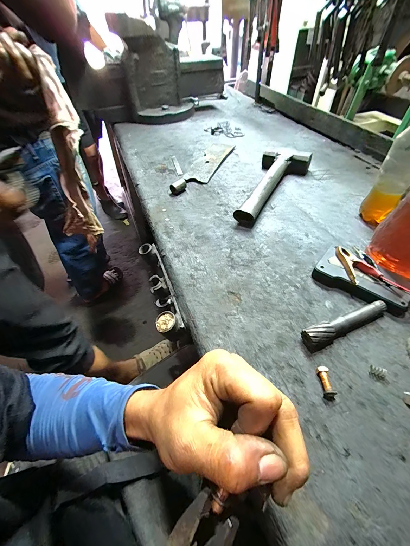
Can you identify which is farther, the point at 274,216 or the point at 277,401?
the point at 274,216

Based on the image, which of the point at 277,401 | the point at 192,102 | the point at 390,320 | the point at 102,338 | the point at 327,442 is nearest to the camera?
the point at 277,401

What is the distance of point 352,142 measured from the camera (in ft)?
2.159

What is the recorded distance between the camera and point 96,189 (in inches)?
67.81

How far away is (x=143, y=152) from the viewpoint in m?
0.698

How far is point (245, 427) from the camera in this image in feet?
0.470

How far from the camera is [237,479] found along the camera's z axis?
12.2 cm

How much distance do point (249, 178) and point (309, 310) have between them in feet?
1.199

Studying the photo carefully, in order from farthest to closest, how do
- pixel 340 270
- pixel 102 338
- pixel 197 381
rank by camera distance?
pixel 102 338
pixel 340 270
pixel 197 381

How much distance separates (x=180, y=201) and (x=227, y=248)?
0.620 ft

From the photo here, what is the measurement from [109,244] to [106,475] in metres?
1.605

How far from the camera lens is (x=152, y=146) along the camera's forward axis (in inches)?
28.69

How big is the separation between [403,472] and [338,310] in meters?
0.166

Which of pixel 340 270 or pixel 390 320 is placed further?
pixel 340 270

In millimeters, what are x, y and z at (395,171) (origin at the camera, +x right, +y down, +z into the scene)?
(297, -158, 368)

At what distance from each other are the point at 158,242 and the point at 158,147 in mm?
458

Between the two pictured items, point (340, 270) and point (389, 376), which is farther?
point (340, 270)

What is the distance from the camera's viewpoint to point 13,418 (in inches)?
9.54

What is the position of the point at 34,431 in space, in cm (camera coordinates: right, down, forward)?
(-18.5, 17.3, 25.6)

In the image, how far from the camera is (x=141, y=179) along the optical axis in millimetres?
591

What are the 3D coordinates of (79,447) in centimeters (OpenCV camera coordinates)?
(-13.1, 18.2, 24.6)

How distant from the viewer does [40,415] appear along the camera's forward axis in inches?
10.12

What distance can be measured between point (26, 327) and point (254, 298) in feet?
1.855
